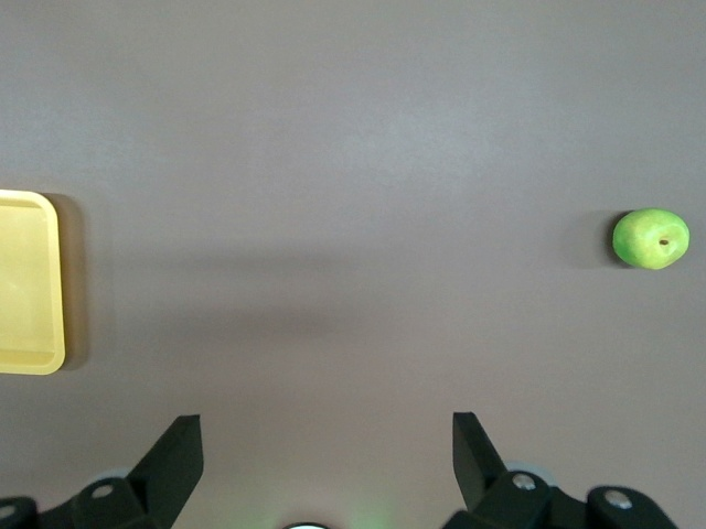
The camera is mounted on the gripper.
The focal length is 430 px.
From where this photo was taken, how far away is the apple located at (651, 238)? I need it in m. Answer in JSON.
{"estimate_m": 0.540}

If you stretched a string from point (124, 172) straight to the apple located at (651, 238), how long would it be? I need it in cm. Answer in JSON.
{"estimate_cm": 70.9}

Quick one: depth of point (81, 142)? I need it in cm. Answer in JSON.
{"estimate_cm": 58.5}

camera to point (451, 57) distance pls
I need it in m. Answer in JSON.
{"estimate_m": 0.563}

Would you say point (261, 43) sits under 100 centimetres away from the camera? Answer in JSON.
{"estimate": true}

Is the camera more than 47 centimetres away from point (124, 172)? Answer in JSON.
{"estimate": true}

